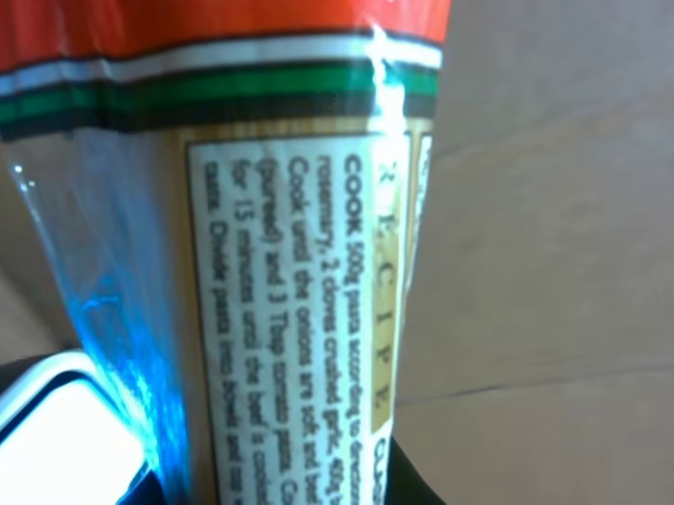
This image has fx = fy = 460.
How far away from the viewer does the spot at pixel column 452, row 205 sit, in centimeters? about 21.9 cm
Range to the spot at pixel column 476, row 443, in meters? about 0.293 m
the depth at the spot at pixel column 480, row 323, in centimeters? about 24.9 cm
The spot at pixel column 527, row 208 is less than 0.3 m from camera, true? yes
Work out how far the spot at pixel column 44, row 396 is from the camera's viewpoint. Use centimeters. about 17.9 cm
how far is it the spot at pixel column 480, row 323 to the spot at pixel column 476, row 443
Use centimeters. about 9.4 cm
